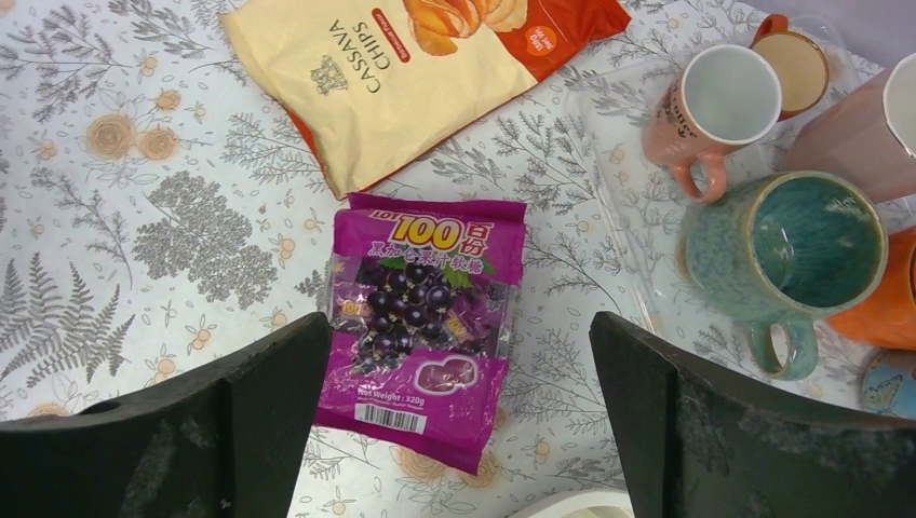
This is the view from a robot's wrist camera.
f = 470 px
Identify whether the purple bag at [421, 356] is left or right of the gripper in the image. -> left
How far does the purple bag at [421, 356] lie from the point of view of this shot? -> approx. 29.4 centimetres
